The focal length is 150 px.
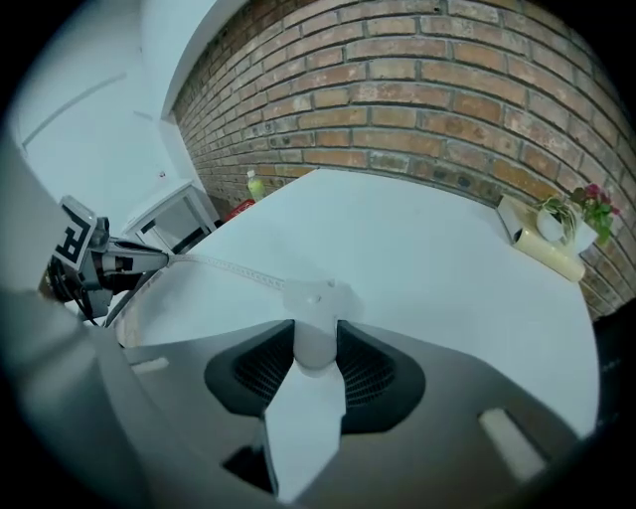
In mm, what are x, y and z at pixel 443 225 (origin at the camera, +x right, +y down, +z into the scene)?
(214, -42, 214)

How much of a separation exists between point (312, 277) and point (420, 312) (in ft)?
0.415

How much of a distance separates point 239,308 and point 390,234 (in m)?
0.228

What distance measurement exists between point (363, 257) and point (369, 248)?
0.020m

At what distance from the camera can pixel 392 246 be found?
7.80 inches

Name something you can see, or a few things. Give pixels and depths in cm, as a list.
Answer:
- white tape measure case [316, 306]: 11.6 cm
- thin white tape [234, 265]: 20.6 cm
- white table [418, 230]: 21.4 cm

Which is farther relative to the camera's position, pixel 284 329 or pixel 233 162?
pixel 233 162

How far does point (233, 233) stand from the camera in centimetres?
26.5

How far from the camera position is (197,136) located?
78.5 centimetres

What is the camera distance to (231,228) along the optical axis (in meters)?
0.279

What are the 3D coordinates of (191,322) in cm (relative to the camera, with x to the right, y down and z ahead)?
(-16.3, 9.3, 14.6)

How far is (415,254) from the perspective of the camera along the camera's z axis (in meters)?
0.181

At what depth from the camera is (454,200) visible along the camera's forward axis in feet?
0.872

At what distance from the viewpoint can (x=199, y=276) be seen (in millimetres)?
196

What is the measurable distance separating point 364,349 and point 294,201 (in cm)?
30.9

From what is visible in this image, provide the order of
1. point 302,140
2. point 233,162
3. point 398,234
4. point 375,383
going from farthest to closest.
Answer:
point 233,162 → point 302,140 → point 398,234 → point 375,383

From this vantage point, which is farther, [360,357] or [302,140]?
[302,140]

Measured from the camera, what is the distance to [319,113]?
13.70 inches
